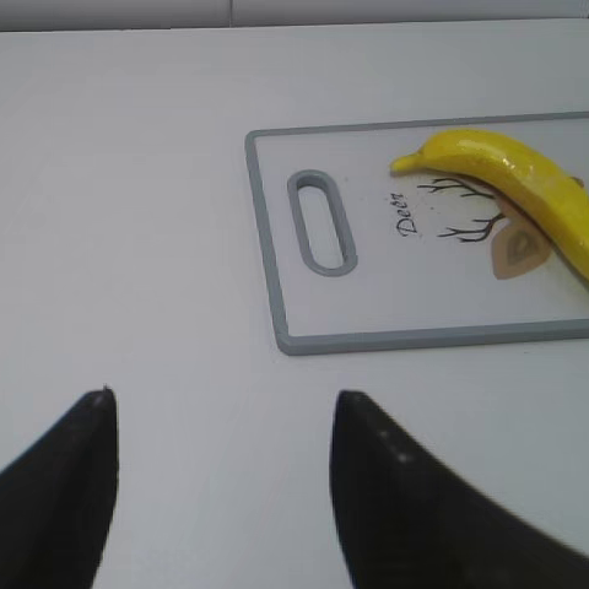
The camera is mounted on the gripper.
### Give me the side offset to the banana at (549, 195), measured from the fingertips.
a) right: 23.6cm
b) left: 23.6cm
a

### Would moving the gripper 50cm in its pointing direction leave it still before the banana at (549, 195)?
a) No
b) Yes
a

